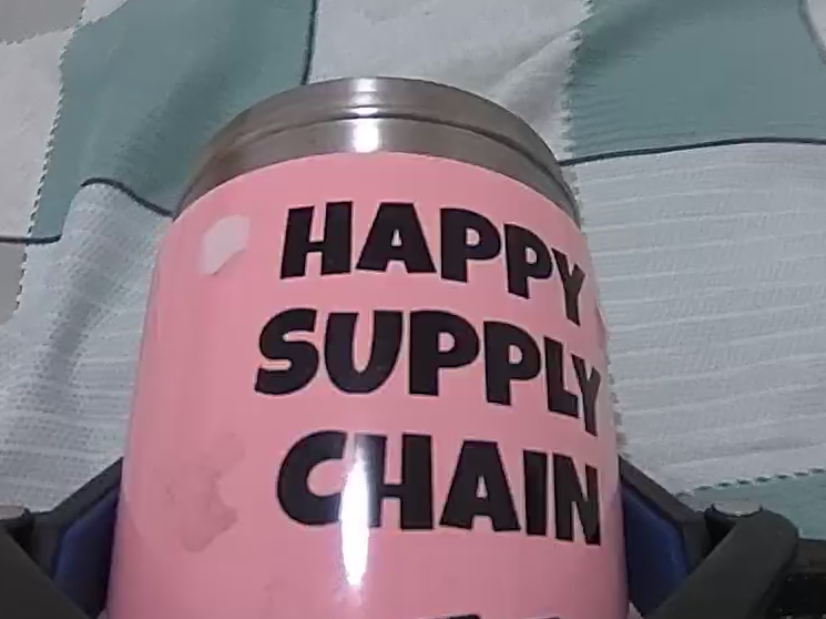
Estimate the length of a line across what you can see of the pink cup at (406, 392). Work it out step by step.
Real size ≈ 7.3 cm
Edges: (132, 399), (607, 387)
Apparent size = √((607 − 132)² + (399 − 387)²) = 475 px
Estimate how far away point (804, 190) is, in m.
0.224
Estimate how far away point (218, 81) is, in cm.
25.1
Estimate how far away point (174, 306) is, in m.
0.126
